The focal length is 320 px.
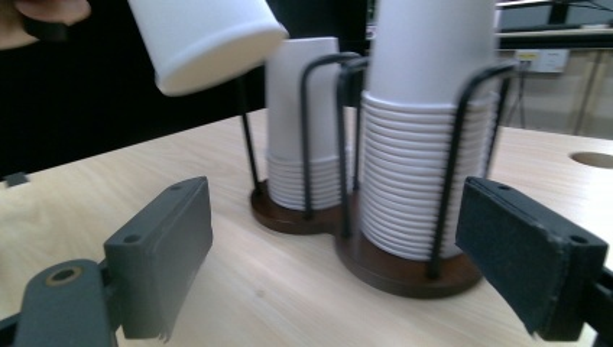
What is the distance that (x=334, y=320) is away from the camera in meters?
0.177

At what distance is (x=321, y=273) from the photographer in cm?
21.1

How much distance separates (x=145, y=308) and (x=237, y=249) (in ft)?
0.595

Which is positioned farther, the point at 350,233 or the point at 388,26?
the point at 350,233

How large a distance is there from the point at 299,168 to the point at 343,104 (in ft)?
0.243

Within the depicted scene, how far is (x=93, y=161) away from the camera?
0.438 meters

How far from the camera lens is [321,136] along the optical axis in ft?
0.790

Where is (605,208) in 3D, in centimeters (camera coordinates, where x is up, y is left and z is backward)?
(-3.0, -24.6, -25.8)

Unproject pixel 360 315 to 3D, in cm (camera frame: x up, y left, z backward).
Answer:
(-8.1, -3.1, -17.8)

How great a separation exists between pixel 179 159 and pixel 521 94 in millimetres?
1536

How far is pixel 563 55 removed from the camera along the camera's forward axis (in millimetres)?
1231

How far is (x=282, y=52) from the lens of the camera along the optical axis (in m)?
0.221

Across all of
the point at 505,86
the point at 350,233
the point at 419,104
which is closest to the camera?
the point at 419,104

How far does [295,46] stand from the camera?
22.0cm

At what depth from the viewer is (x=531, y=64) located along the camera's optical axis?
130.4 cm

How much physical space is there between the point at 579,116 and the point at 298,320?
163.0 cm

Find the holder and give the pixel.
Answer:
[405,269]

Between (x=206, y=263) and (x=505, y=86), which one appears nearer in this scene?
(x=505, y=86)
